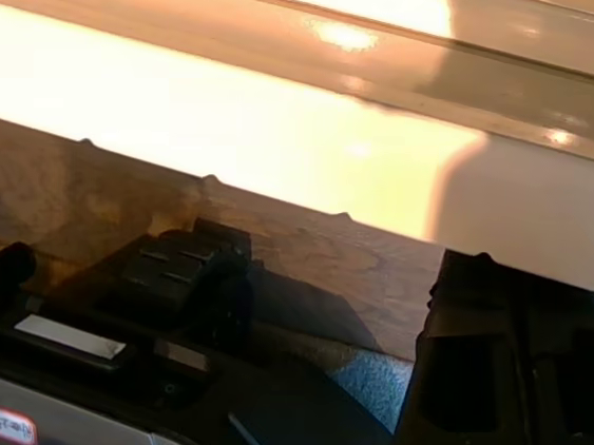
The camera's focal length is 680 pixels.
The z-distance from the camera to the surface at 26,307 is 48 cm.
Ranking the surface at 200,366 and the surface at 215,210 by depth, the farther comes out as the surface at 215,210.
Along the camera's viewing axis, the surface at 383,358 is 61 cm out.
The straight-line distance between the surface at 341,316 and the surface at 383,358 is 5 cm.
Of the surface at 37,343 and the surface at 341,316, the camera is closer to the surface at 37,343.
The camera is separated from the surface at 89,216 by 69 cm.
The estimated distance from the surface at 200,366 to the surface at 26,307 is 12 cm.
